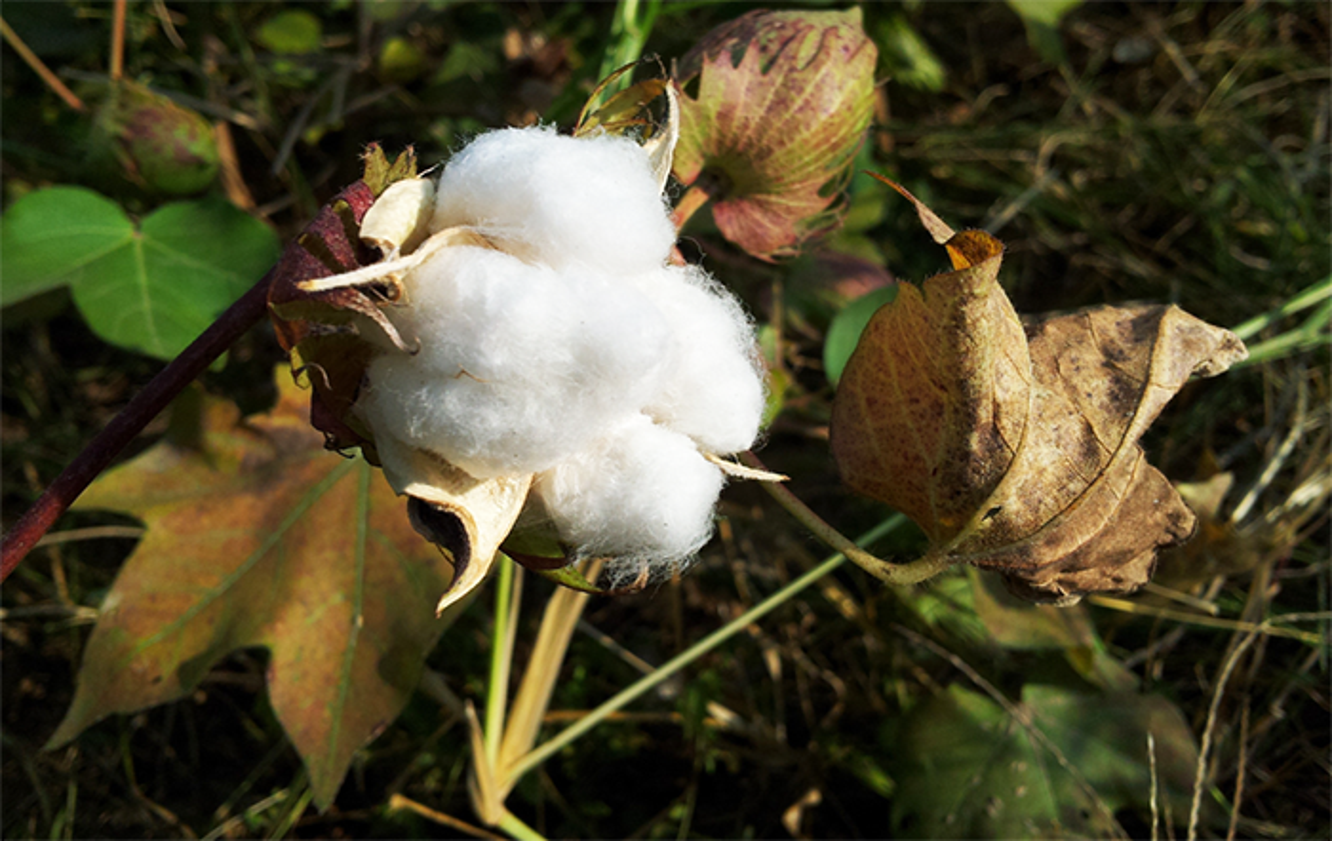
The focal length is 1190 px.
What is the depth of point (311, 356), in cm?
16.3
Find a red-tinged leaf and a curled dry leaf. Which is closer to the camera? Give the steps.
Red-tinged leaf: at (263, 583), depth ≈ 25.6 cm
Curled dry leaf: at (1022, 425), depth ≈ 19.0 cm
Depths: 19.0 < 25.6
Closer: curled dry leaf
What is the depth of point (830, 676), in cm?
32.5
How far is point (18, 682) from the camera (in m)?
0.31
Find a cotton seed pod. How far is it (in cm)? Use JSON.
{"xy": [526, 352], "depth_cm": 16.1}
